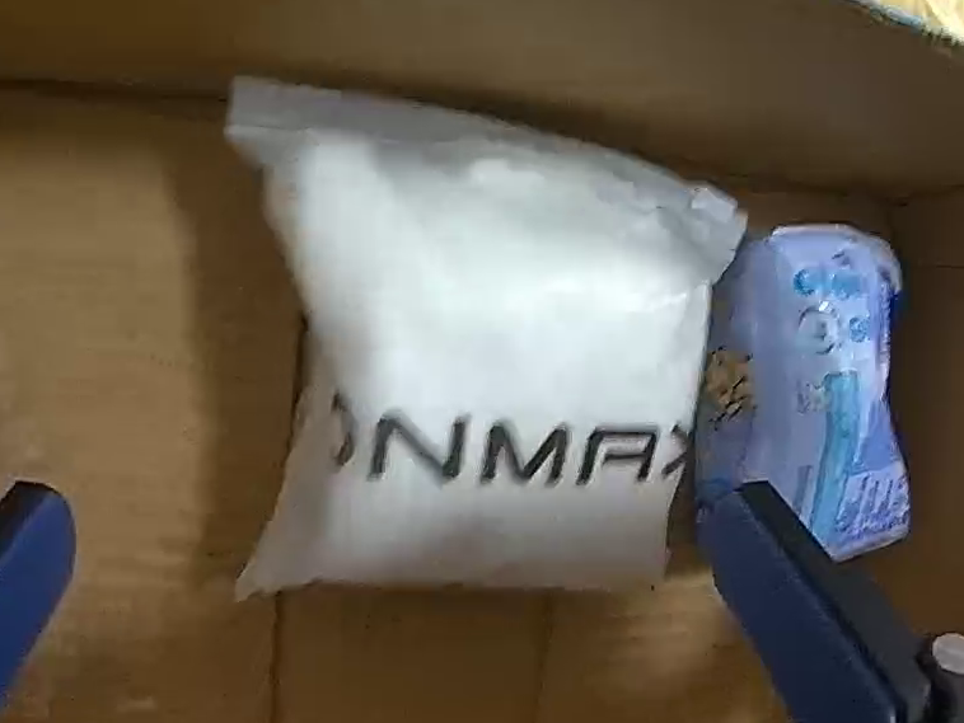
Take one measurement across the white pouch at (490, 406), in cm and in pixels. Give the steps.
Physical size ≈ 10.9 cm
Opposite edges: (484, 117), (495, 587)
Apparent size = √((495 − 484)² + (587 − 117)²) = 470 px
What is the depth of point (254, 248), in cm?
20.2
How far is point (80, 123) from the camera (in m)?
0.19
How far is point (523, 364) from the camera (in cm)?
16.3
